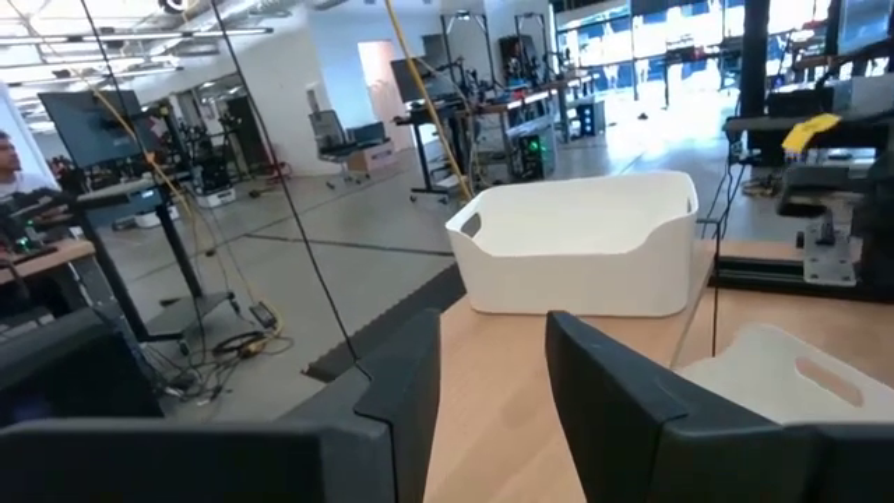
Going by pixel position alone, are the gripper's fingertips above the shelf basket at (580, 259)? No.
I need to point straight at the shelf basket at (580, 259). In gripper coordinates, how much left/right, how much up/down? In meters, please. Right 0.090 m / down 0.067 m.
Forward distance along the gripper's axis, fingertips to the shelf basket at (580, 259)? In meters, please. 0.233 m.
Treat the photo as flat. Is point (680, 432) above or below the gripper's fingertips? Below.
